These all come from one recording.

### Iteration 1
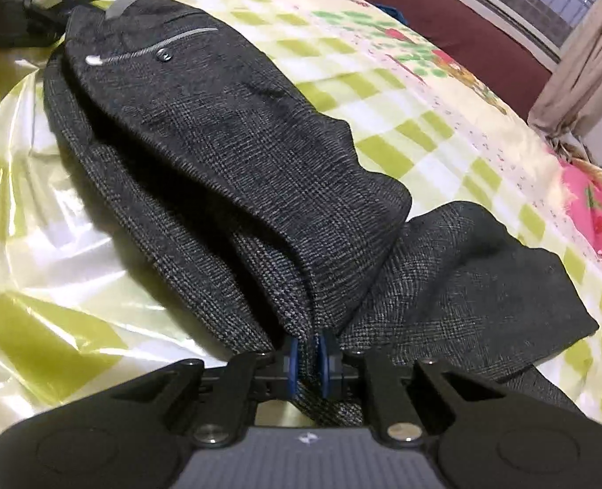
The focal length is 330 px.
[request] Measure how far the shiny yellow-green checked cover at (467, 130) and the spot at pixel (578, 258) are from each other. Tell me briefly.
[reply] That's roughly 31.4 centimetres.
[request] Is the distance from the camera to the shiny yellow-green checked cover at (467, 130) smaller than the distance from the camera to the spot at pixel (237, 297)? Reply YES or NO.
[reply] NO.

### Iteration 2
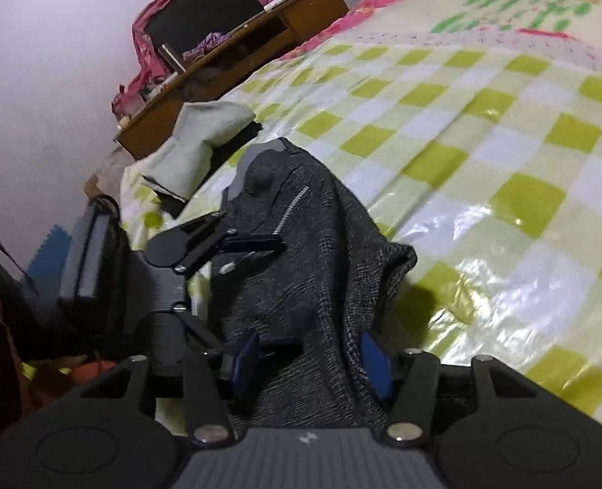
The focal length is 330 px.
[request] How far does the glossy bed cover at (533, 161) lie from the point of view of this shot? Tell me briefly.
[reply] The glossy bed cover at (533, 161) sits about 23.7 centimetres away.
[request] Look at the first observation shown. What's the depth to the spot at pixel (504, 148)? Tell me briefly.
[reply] Roughly 56.0 centimetres.
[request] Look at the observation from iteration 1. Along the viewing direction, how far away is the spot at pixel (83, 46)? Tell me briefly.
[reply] Maybe 18.1 centimetres.
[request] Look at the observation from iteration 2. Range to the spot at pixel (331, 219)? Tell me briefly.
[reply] Its depth is about 27.1 centimetres.
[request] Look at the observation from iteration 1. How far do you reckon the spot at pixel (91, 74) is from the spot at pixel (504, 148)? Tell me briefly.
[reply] That's roughly 69.1 centimetres.
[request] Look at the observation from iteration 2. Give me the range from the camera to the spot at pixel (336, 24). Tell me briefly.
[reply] 104.3 centimetres or so.
